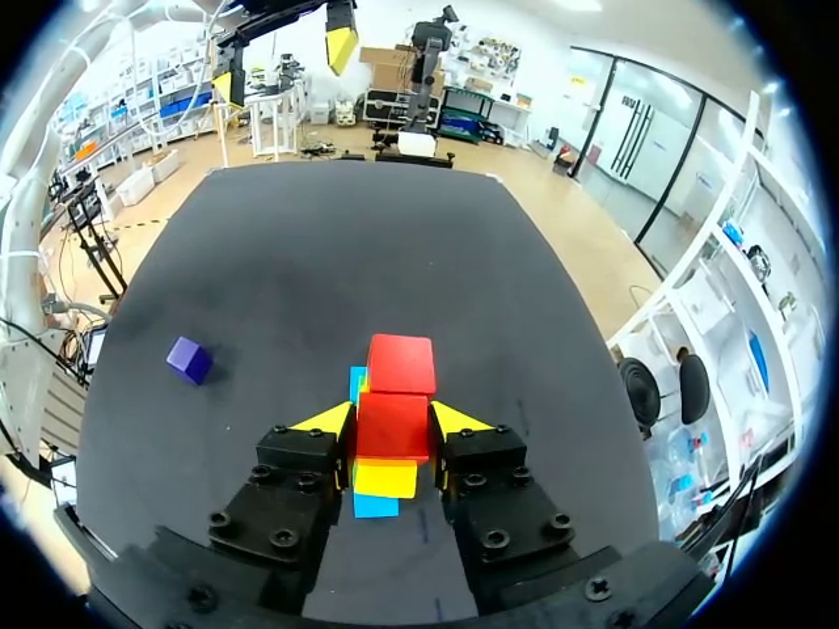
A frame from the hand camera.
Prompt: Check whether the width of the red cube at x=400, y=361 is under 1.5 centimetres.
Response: No.

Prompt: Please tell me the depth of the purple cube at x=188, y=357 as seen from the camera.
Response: Its depth is about 19.0 centimetres.

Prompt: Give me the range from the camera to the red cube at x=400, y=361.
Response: 11.9 centimetres from the camera.

